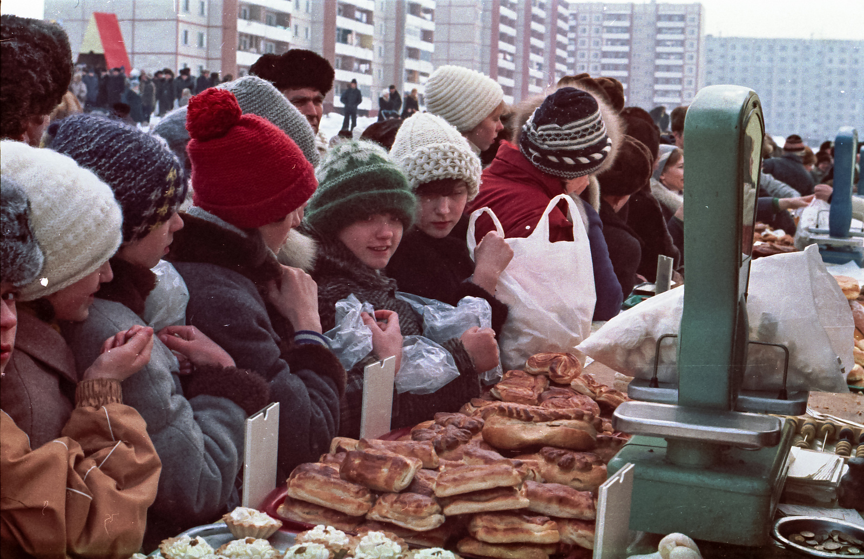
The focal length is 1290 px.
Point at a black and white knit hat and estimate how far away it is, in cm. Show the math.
Location: (125, 168)
Endpoints: (67, 118), (175, 211)
Apparent size = √((175 - 67)² + (211 - 118)²) = 143 px
Actual size ≈ 21.6 cm
Distance = focal length · actual size / apparent size = 1290 · 21.6 / 143 = 194.9 cm
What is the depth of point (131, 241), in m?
1.967
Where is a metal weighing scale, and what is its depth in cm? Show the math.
Location: (708, 407)
Endpoints: (702, 538), (726, 86)
Apparent size = √((726 - 702)² + (538 - 86)²) = 453 px
Actual size ≈ 69.5 cm
Distance = focal length · actual size / apparent size = 1290 · 69.5 / 453 = 197.9 cm
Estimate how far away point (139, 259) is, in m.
1.992
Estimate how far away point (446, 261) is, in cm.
295.9
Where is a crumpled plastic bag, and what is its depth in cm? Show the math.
Location: (771, 318)
Endpoints: (579, 347), (851, 321)
Apparent size = √((851 - 579)² + (347 - 321)²) = 273 px
Actual size ≈ 46.7 cm
Distance = focal length · actual size / apparent size = 1290 · 46.7 / 273 = 220.7 cm
